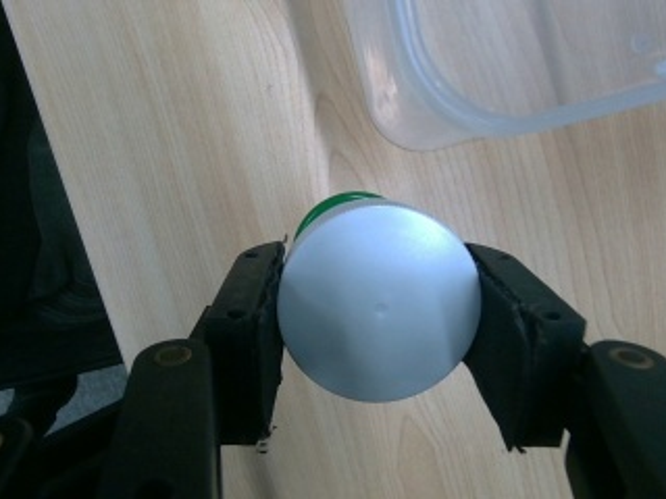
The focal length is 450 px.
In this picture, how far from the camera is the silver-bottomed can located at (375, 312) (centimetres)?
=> About 8.7 centimetres.
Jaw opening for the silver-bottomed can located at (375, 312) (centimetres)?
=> About 4.0 centimetres.
